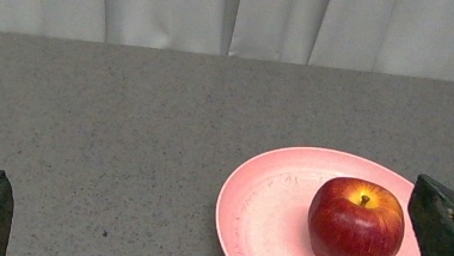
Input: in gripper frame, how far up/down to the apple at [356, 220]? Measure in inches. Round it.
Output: Down 8 in.
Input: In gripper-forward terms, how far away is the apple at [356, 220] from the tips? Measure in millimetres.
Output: 205 mm.
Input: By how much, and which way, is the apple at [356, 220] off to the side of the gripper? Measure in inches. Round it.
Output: Right 6 in.
